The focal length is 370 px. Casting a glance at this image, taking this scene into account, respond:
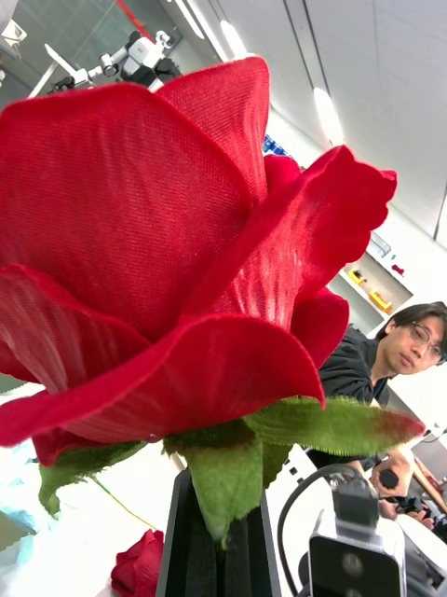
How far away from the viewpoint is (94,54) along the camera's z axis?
3908mm

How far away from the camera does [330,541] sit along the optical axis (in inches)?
7.16

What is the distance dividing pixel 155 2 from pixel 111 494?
18.619 feet

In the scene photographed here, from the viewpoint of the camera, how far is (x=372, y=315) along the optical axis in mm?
4349

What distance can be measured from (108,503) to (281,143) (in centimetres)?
571.3

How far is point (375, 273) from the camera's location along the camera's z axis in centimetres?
440.4

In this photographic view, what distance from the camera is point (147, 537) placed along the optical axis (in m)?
0.41

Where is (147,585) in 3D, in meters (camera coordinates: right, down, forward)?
(-0.077, 0.297, 0.375)

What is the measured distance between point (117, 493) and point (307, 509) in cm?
42.5

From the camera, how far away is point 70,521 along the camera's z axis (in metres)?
0.42

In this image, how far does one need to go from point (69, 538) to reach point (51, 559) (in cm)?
2.9

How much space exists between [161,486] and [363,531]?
0.45 meters

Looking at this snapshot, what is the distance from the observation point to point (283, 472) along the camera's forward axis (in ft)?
2.57

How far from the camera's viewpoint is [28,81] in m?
3.98

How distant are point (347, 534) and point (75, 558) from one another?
0.34 metres

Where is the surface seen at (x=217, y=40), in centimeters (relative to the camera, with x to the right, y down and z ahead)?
(-5.6, -349.7, 489.5)

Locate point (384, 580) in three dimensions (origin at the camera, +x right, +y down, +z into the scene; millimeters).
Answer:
(78, 135, 173)

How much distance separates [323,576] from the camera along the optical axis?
18.5 centimetres
